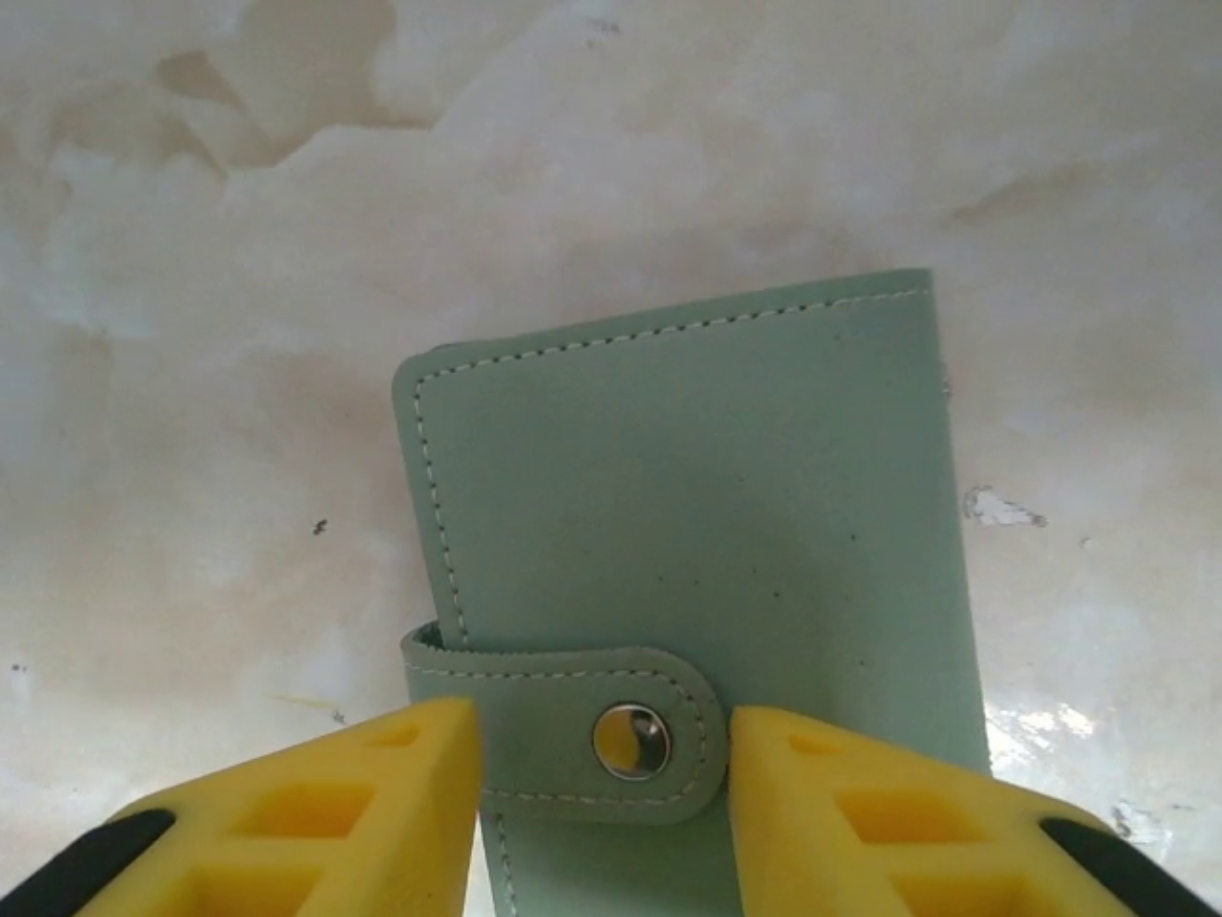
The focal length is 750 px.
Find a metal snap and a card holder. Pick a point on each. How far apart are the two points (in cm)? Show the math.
Metal snap: pixel (631, 734), depth ≈ 9.2 cm
Card holder: pixel (690, 516), depth ≈ 9.2 cm
Gap in the image plane ≈ 2.8 cm
Depth gap = 9.2 − 9.2 = 0.0 cm
Straight-line distance = √(gap in the image plane² + depth gap²) = √(2.8² + 0.0²) = 2.8 cm
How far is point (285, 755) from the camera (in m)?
0.074
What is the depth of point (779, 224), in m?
0.113
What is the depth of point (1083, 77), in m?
0.108
